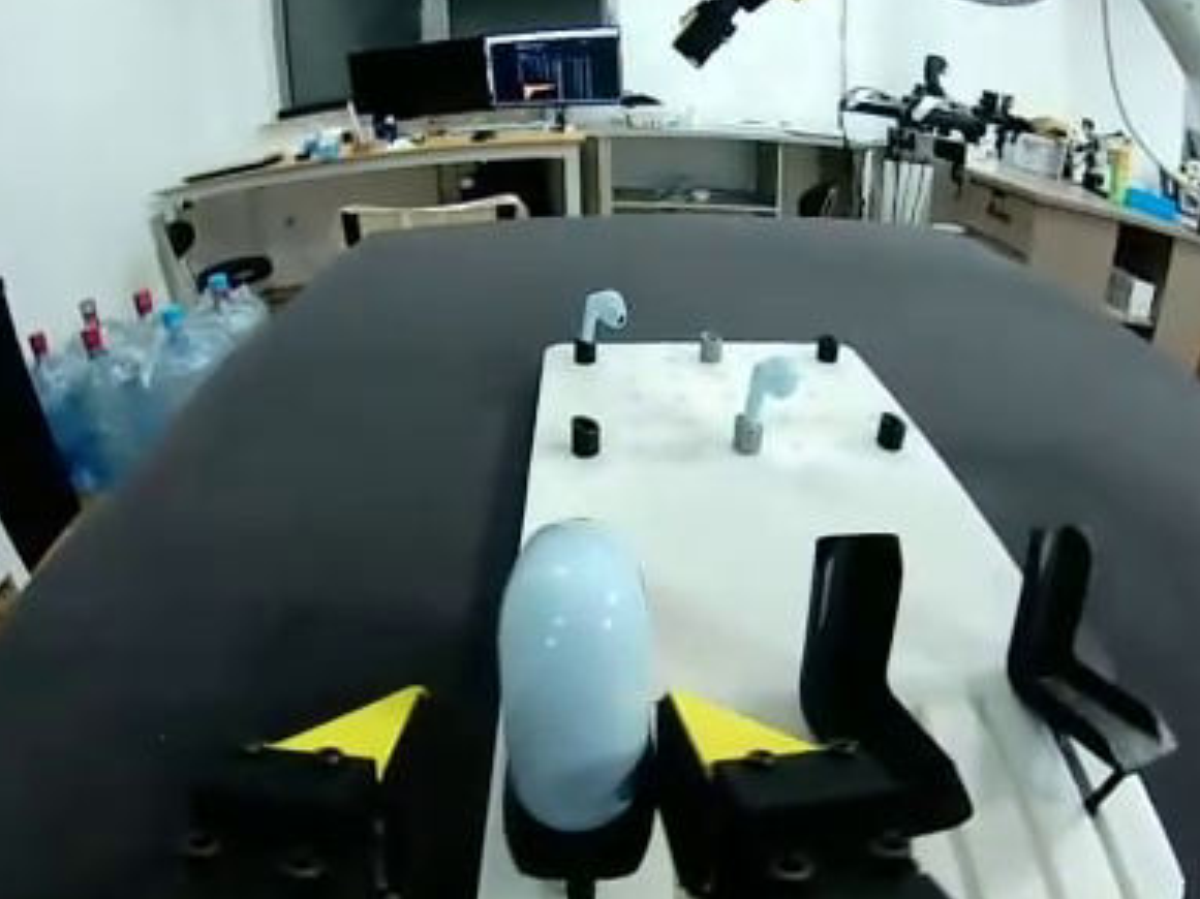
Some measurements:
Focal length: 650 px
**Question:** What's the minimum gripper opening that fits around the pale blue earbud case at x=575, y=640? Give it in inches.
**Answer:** around 0.9 in

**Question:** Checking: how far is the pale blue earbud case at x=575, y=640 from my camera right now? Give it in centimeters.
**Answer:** around 9.1 cm

